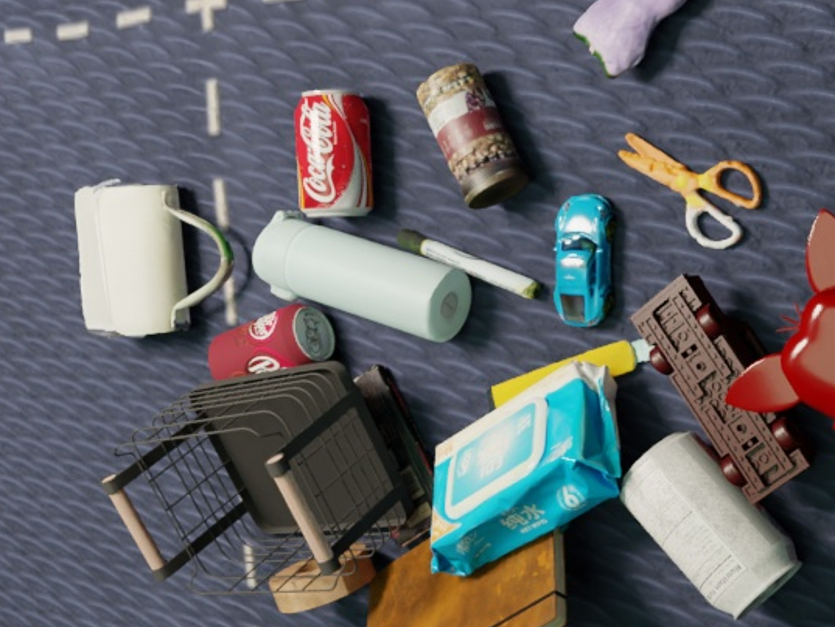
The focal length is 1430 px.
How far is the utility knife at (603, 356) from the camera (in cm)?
117.2
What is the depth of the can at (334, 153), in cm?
124.1
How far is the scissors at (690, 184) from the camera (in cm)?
110.0
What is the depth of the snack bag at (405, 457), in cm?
128.7
